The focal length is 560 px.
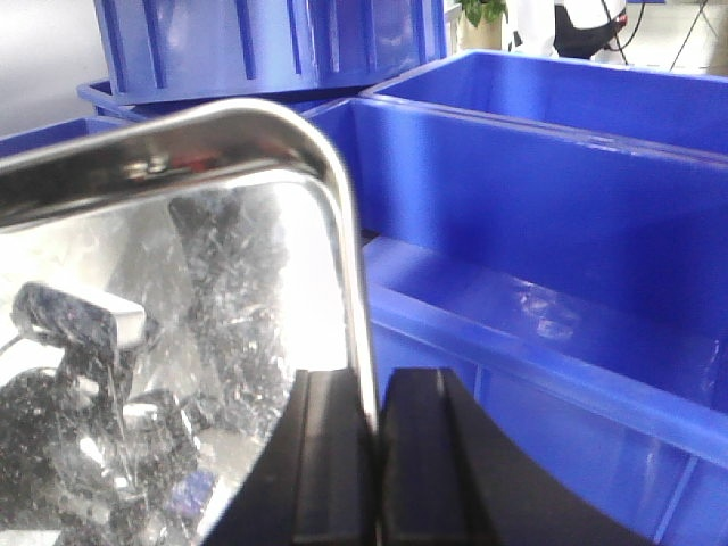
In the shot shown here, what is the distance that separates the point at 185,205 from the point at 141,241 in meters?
0.018

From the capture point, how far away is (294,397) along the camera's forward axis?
0.351 ft

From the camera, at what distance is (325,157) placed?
0.165 m

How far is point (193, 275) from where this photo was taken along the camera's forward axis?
16.5 cm

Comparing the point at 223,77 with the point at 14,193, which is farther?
the point at 223,77

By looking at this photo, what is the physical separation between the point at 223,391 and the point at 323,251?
1.94 inches

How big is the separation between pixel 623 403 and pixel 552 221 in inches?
11.96

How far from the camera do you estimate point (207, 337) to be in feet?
0.532

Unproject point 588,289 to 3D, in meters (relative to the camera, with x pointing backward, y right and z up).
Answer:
(-0.562, 0.223, -0.034)

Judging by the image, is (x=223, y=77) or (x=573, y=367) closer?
(x=573, y=367)

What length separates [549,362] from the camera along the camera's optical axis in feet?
0.963

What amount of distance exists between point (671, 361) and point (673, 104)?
360 millimetres

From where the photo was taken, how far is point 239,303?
0.524ft

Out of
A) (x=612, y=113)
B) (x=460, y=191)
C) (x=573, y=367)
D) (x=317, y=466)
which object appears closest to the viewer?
(x=317, y=466)

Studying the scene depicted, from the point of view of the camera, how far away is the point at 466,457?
0.272ft

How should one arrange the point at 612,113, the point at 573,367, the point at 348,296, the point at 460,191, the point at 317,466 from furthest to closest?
the point at 612,113 > the point at 460,191 > the point at 573,367 > the point at 348,296 > the point at 317,466

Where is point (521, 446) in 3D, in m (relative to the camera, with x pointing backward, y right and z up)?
(-0.329, 0.091, -0.111)

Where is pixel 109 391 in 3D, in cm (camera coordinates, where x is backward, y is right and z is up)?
(-17.4, -7.8, -4.2)

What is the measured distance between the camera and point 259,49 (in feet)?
2.121

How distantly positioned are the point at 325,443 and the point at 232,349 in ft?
0.255

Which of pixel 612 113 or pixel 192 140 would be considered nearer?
pixel 192 140

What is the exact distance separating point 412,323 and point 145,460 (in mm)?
189

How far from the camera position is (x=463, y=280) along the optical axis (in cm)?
62.3
